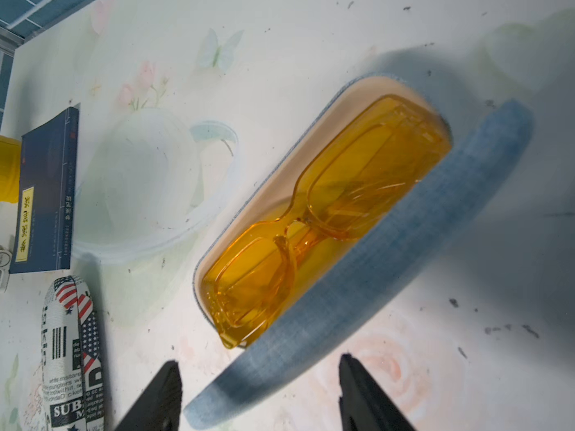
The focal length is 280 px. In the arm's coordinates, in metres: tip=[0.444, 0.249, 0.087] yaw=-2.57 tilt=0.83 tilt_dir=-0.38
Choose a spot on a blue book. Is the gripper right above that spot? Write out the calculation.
Blue book: at (48, 148)
Spot straight below the gripper: (259, 370)
Gap right in the picture ≈ -0.362 m
Gap up in the picture ≈ 0.172 m
Picture right, in the arm's axes = (cos(yaw), sin(yaw)) = (cos(-2.57), sin(-2.57)) = (-0.841, -0.541)
Picture up, in the arm's axes = (-sin(yaw), cos(yaw)) = (0.541, -0.841)
Move = gap right * picture right + gap up * picture up = -0.362 * (-0.841, -0.541) + 0.172 * (0.541, -0.841) = (0.397, 0.051) m
Target = tip + move = (0.444, 0.249) + (0.397, 0.051) = (0.841, 0.300) m
Length of the move = sqrt(0.397^2 + 0.051^2) = 0.400 m
Lined up (within 0.02 m)? 0.400 >= 0.02, so no
